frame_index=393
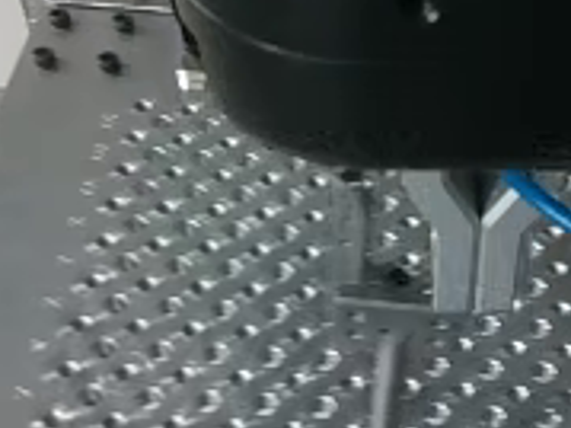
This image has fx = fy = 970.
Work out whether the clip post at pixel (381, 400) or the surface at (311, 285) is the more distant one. the surface at (311, 285)
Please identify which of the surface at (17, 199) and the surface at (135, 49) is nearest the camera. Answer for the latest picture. It looks like the surface at (17, 199) is nearer.
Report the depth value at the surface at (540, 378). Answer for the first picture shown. The camera is 34.8 centimeters from the surface at (540, 378).
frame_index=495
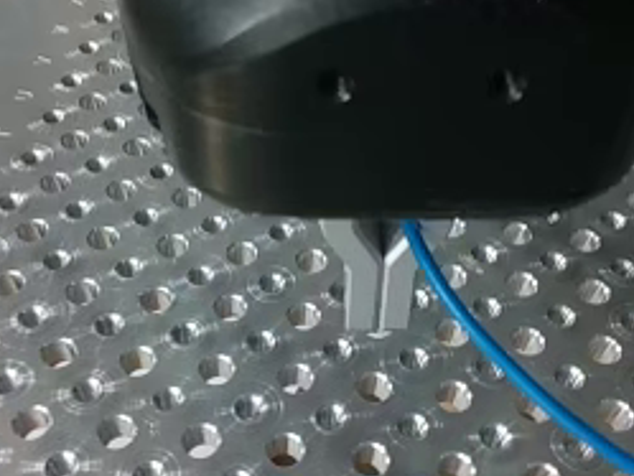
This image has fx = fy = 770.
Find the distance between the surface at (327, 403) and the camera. The camera is 18.9 centimeters from the surface at (327, 403).
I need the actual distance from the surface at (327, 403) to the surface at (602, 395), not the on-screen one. About 7.0 centimeters, straight-line.
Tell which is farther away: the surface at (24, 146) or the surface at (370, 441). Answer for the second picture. My answer is the surface at (24, 146).
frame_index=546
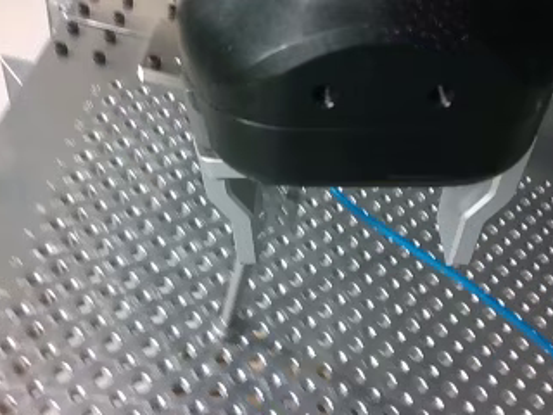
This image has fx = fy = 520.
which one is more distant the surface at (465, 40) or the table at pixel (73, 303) It's the table at pixel (73, 303).
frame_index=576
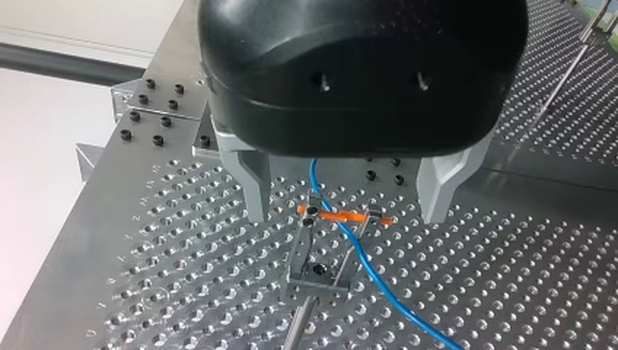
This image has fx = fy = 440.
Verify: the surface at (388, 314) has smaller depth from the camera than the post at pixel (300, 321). No.
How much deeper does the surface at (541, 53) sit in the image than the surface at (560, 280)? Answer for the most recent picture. About 37.4 centimeters.
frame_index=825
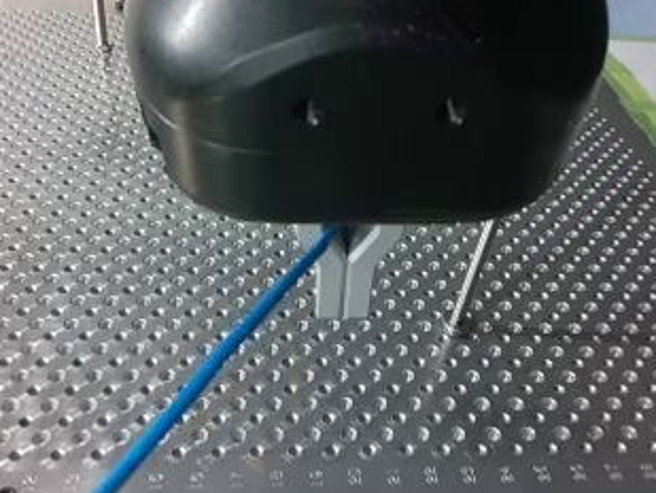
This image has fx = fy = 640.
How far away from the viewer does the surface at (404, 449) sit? Around 34.5 centimeters.
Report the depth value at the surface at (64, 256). Estimated at 43.0 centimeters.
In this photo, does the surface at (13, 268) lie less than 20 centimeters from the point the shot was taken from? No.
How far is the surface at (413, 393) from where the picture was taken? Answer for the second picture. 19.2 centimeters from the camera.
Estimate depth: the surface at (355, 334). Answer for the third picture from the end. Approximately 32.7 centimeters.
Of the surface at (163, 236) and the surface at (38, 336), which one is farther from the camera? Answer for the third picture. Farther: the surface at (163, 236)
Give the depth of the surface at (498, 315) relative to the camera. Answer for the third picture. Maybe 35.8 centimeters.
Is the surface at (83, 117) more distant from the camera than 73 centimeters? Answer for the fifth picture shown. No.
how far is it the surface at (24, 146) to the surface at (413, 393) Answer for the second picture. Around 14.5 centimeters, point to point.
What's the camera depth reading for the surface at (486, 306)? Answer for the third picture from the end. Depth: 36.1 centimeters.
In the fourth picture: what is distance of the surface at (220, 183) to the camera About 40.4 centimeters.
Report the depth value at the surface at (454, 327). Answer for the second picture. Around 20.9 centimeters.
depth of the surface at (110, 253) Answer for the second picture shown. Close to 21.9 centimeters.
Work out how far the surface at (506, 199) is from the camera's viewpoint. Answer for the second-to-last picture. About 47.4 centimeters from the camera.
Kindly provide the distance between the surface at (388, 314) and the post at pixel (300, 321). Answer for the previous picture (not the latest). ~13.3 centimeters
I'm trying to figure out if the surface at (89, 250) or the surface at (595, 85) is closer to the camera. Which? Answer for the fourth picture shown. the surface at (89, 250)
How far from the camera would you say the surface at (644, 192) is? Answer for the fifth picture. That's 57.6 centimeters.
